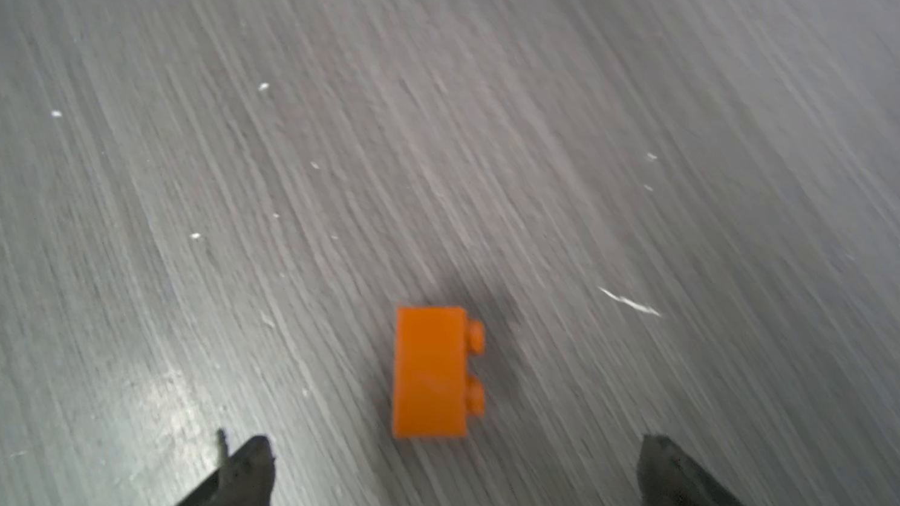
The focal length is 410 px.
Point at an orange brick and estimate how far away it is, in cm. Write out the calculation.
Location: (430, 372)
Edge pixels: (394, 372), (468, 372)
Size in pixels = 468 - 394 = 74 px
True size ≈ 1.9 cm
Distance from the camera = focal length * true size / size in pixels = 410 * 1.9 / 74 = 10.5 cm
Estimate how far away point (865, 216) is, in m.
0.17
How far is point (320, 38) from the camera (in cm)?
16.4
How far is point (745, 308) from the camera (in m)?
0.15
